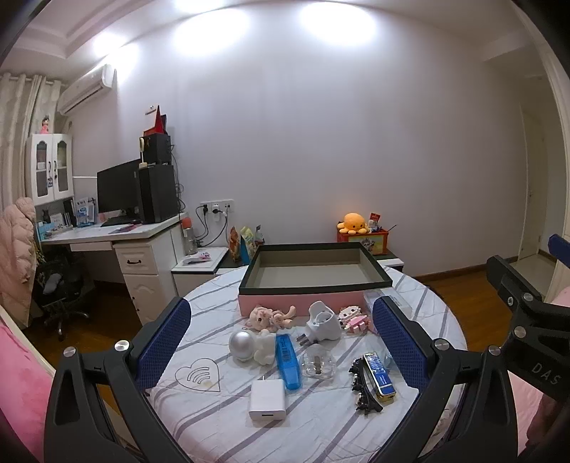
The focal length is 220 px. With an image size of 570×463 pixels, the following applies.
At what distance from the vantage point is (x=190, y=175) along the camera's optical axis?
1474 mm

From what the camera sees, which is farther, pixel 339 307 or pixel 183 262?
pixel 183 262

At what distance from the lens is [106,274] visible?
1.789 metres

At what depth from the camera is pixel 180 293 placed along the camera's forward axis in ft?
4.278

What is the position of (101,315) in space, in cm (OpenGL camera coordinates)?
(-155.9, -70.9, -135.5)

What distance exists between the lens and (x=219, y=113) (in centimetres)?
135.1

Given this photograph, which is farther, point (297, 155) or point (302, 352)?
point (297, 155)

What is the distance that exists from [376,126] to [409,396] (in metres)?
1.624

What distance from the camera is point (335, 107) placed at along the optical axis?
1.323 metres

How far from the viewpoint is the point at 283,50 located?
1.203m

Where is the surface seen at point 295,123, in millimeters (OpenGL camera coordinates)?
(107, 762, -1366)

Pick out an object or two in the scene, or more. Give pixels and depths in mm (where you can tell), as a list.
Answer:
- plug adapter (322, 321)
- charger (267, 401): 188 mm
- clear dish (318, 363)
- ball (242, 344): 269 mm
- open box (315, 276): 516 mm
- harmonica (379, 374): 211 mm

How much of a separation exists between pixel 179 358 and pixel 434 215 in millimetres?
1932

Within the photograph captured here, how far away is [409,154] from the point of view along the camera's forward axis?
4.556 feet

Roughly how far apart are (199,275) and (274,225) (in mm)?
627

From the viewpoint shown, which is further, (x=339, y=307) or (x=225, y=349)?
(x=339, y=307)

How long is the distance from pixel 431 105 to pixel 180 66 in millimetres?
2064

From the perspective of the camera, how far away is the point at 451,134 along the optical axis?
1304mm
